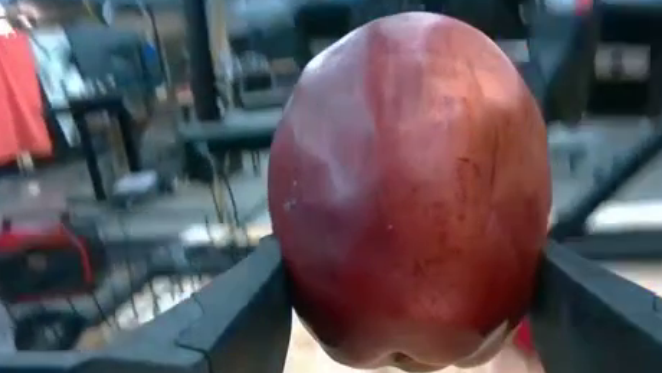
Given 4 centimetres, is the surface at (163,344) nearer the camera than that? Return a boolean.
False

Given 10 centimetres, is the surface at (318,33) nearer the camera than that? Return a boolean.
False

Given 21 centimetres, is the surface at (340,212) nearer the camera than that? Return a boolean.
True

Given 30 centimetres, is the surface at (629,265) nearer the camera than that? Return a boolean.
False

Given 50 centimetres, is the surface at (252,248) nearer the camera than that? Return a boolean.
False

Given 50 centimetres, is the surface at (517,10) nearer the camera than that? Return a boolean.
True

